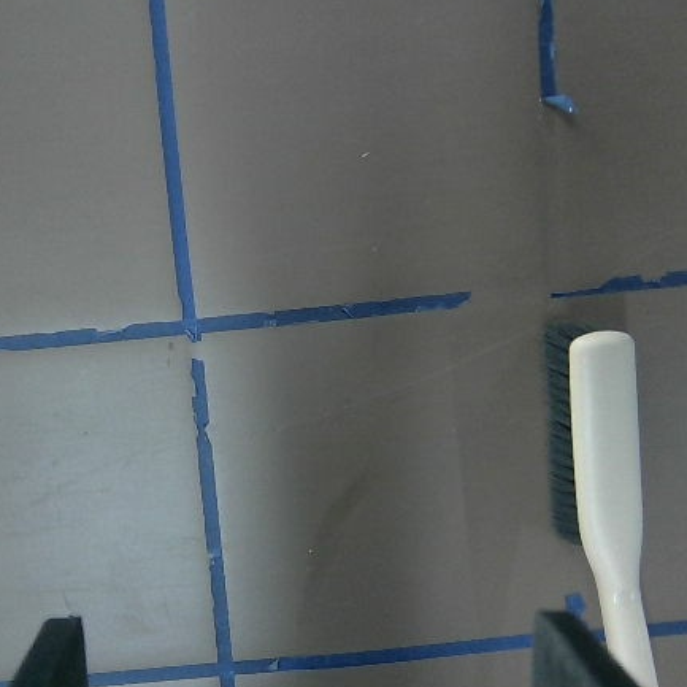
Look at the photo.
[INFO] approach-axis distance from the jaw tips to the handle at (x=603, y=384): 28.3 cm.
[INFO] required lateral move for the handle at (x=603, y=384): Right.
